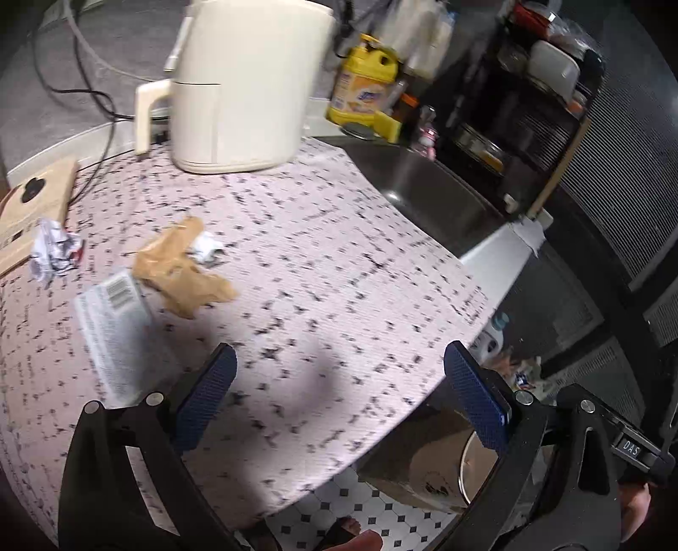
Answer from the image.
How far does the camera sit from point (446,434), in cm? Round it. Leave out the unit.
57

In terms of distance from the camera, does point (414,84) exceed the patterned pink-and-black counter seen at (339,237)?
Yes

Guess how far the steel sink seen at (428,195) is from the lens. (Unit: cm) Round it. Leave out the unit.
63

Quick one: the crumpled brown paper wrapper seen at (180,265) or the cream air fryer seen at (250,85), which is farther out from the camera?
cream air fryer

